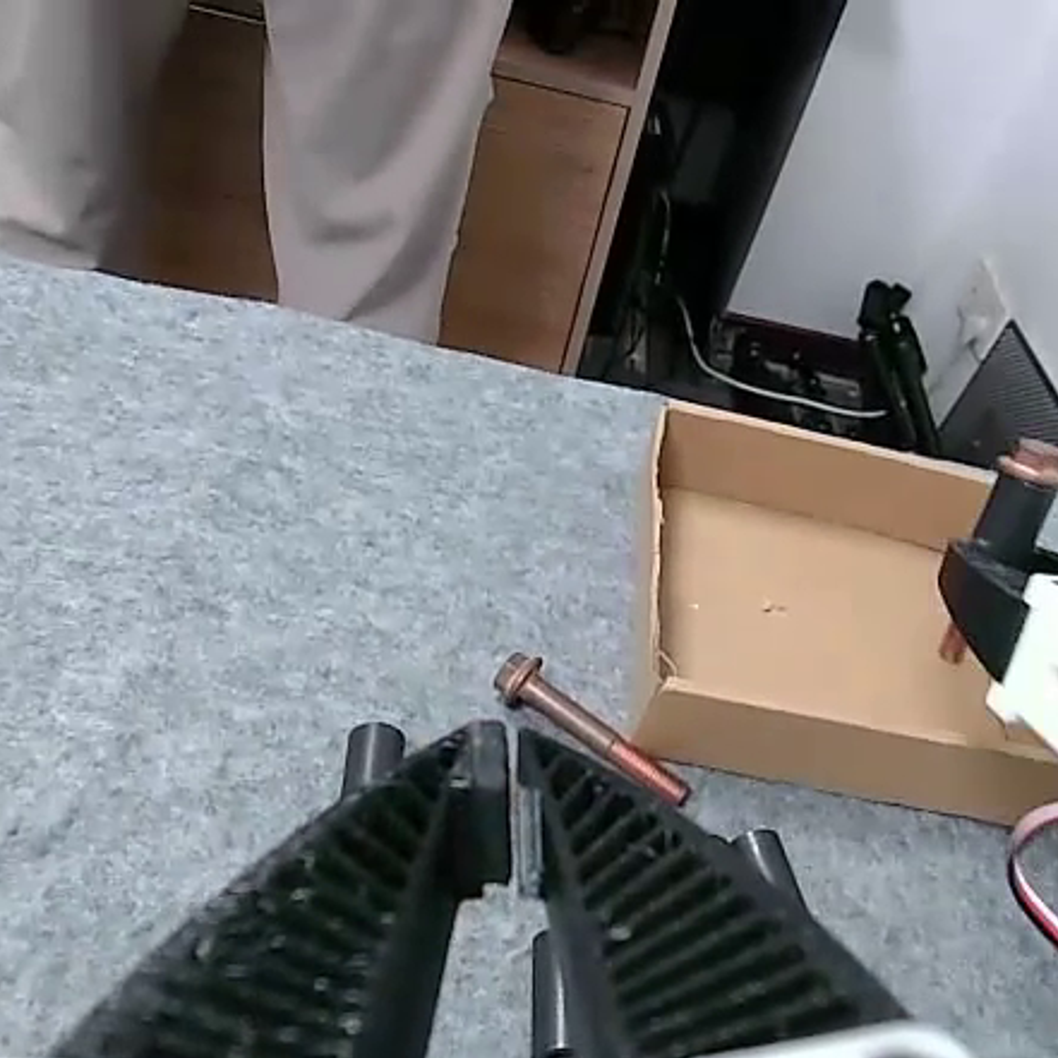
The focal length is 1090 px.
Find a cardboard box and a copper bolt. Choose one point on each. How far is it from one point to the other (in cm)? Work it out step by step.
Cardboard box: at (792, 622), depth: about 42.0 cm
Copper bolt: at (521, 684), depth: about 36.3 cm
Difference in the image plane: about 10.4 cm
Depth difference = 42.0 - 36.3 = 5.7 cm
Straight-line distance = sqrt(difference in the image plane^2 + depth difference^2) = sqrt(10.4^2 + 5.7^2) = 11.9 cm
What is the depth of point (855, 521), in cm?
46.5
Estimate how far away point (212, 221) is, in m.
1.083
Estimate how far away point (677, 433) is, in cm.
44.1
